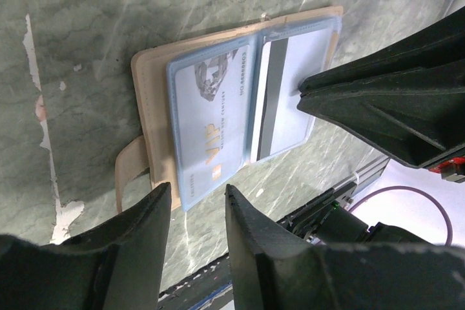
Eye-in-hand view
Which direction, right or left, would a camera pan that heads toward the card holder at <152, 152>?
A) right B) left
B) left

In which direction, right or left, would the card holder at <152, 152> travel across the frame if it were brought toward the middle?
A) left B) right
B) right

